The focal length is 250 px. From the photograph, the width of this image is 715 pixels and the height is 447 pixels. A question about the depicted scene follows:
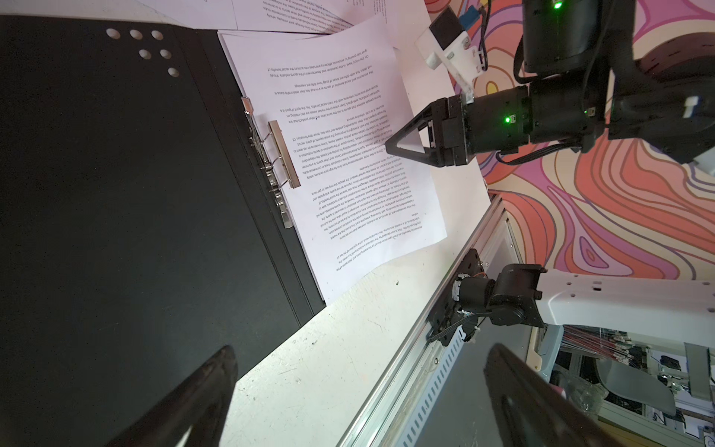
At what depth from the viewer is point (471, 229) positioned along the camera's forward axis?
0.556m

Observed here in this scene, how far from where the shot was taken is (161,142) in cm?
22.1

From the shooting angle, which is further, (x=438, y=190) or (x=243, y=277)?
(x=438, y=190)

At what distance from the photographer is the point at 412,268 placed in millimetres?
423

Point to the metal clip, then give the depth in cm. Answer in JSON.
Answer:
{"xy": [284, 154], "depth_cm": 27.1}

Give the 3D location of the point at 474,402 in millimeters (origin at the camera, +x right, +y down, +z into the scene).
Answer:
(232, 345, 505)

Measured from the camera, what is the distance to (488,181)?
0.669 metres

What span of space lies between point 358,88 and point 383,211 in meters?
0.175

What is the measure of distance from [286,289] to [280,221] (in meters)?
0.073

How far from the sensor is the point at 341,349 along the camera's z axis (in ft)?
1.063

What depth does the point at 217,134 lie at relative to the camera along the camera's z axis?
9.81 inches

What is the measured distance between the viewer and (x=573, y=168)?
1.742ft

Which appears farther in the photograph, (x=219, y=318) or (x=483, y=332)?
(x=483, y=332)

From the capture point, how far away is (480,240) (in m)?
0.573

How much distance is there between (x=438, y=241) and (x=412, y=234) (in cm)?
7.7

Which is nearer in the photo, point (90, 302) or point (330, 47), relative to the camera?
point (90, 302)

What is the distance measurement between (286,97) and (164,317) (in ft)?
0.804

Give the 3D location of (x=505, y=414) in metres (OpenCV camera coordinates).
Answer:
(0.046, 0.057, 0.078)
